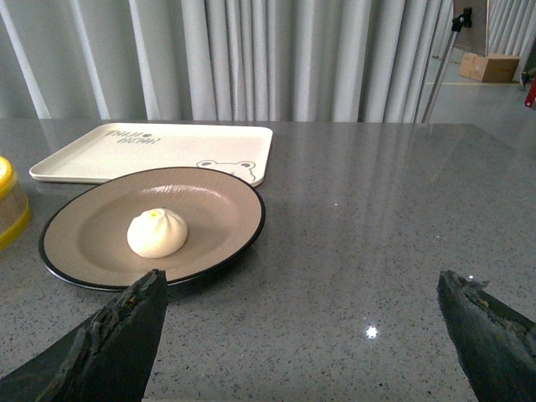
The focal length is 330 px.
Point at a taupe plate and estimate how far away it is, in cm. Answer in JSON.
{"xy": [85, 249], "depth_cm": 32.2}
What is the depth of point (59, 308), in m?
0.298
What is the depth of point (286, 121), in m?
0.805
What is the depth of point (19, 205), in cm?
40.3
